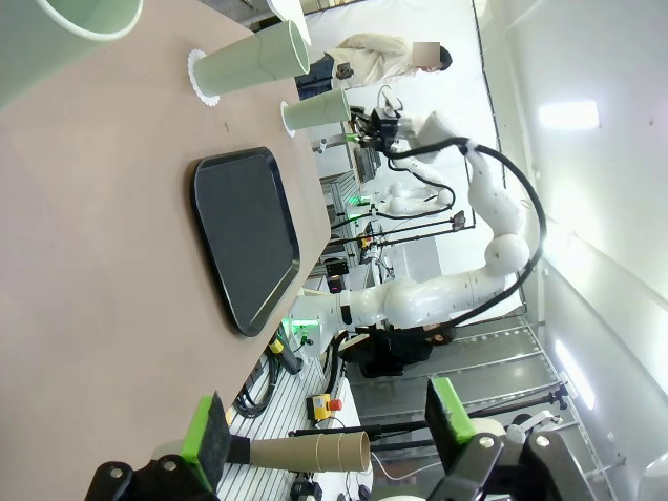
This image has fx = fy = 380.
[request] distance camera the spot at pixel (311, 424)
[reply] 110.5 centimeters
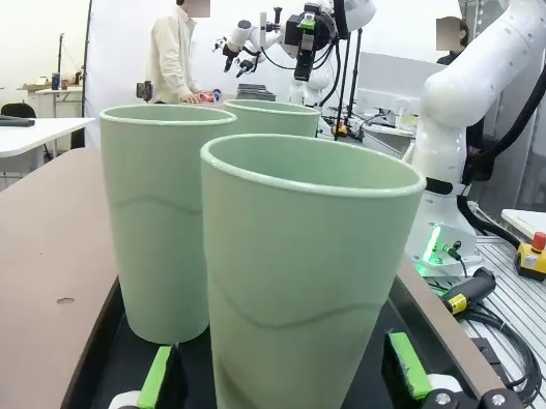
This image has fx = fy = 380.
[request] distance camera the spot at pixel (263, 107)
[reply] 36.0 centimeters
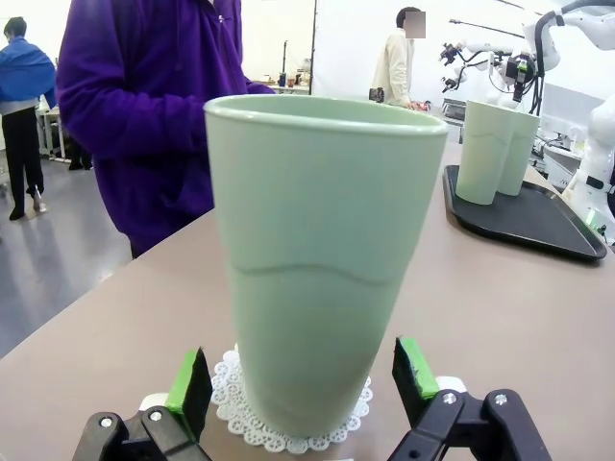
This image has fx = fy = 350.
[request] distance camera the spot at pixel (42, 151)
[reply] 363.6 centimeters
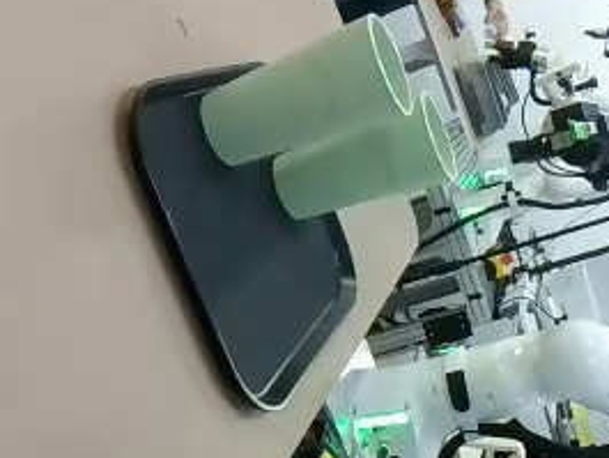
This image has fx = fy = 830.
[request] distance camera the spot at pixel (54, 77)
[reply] 50.6 centimeters
